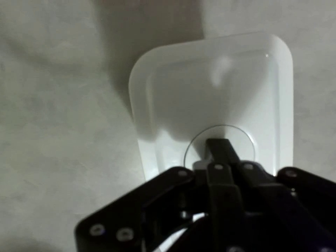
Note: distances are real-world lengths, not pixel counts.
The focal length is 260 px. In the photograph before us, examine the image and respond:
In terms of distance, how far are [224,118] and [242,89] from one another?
0.073 ft

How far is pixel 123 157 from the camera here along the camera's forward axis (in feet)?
1.112

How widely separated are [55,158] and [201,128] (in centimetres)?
23.0

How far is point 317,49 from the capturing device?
33.3 centimetres

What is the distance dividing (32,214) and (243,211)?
34.0 centimetres

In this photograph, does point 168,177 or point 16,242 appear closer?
point 168,177

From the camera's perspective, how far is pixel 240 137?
17.4 centimetres

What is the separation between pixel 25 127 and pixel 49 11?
13.6cm

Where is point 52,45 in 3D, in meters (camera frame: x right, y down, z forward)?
(-0.127, -0.090, 0.289)

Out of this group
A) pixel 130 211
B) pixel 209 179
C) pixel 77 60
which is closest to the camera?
pixel 130 211

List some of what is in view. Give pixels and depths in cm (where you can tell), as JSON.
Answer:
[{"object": "white lid", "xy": [209, 95]}, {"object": "round button", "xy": [242, 144], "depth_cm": 17.6}]

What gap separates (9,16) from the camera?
0.275 meters

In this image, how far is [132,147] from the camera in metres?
0.337

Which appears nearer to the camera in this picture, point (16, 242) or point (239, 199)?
point (239, 199)

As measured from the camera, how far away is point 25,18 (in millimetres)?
278

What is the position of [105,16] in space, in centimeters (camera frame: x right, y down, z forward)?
(-6.9, -12.1, 28.6)

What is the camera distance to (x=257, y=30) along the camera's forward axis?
31.4 cm

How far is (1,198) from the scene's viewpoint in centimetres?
33.2
